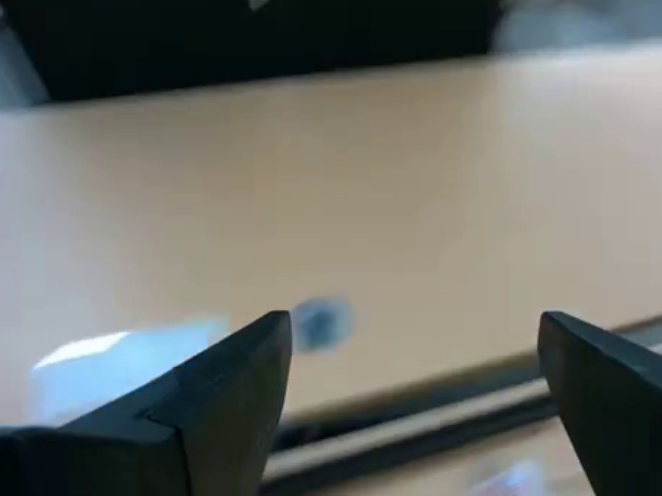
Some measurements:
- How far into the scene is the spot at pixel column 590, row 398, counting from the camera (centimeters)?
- Looks like 8.2 cm.
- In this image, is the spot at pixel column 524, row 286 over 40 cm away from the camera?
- Yes
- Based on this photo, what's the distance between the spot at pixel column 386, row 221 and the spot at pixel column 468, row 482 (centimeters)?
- About 36.5 cm.
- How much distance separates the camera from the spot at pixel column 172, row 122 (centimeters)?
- Roughly 90.4 cm from the viewpoint.
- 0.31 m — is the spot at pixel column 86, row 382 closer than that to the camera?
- No
